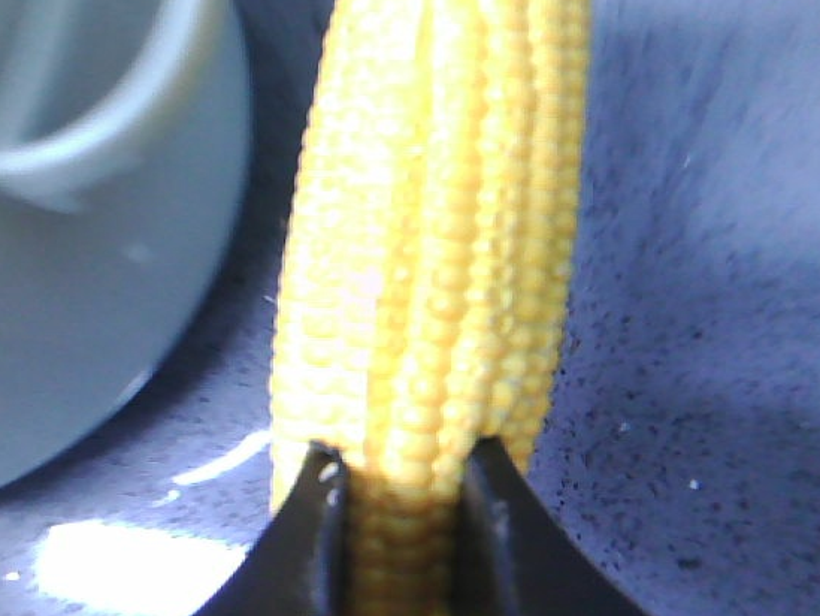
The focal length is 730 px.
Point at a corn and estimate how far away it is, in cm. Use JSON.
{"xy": [424, 281], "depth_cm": 9.5}
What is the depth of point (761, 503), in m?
0.21
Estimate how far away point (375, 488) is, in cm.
9.4
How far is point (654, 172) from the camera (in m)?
0.24
